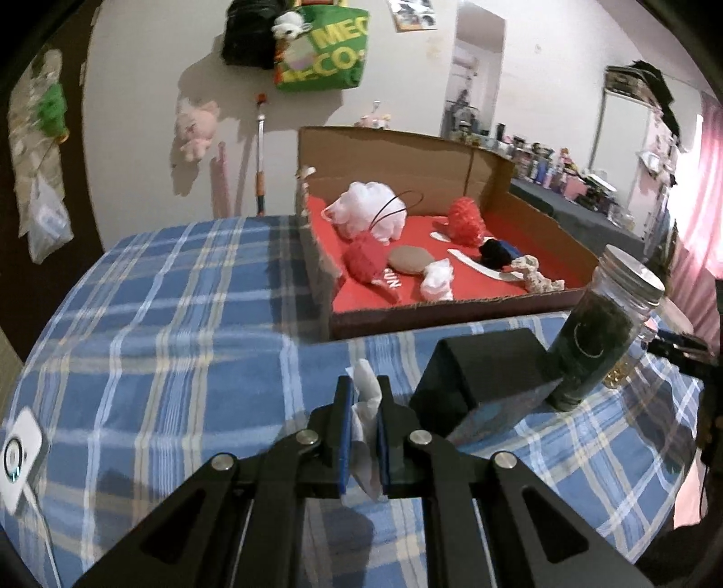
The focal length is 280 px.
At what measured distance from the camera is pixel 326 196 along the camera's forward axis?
0.38 meters

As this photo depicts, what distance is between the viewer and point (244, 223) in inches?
14.41

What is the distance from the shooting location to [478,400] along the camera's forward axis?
106mm

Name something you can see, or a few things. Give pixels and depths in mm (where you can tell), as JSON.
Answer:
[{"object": "matte black box", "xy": [488, 376], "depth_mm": 116}, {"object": "red knitted ball", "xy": [364, 258], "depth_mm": 251}, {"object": "white mesh puff", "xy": [368, 210]}, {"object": "shallow cardboard box", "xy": [406, 316], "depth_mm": 198}, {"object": "crumpled white tissue", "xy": [365, 398]}]

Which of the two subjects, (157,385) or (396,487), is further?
(157,385)

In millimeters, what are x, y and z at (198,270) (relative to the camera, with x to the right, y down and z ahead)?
(-181, -48, 265)

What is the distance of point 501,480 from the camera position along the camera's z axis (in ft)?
0.19

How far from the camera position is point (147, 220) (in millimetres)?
986

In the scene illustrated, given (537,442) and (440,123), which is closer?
(537,442)

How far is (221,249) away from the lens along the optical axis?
30.3 centimetres

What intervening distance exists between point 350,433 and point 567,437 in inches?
7.03

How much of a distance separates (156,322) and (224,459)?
0.20 metres

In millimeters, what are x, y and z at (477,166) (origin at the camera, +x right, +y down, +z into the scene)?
(197, -252, 398)

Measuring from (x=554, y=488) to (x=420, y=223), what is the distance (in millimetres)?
394

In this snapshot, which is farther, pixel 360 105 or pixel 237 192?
pixel 237 192

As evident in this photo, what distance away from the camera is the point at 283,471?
6.3cm

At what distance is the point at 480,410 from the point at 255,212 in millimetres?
1280

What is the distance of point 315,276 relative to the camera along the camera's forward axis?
203 mm
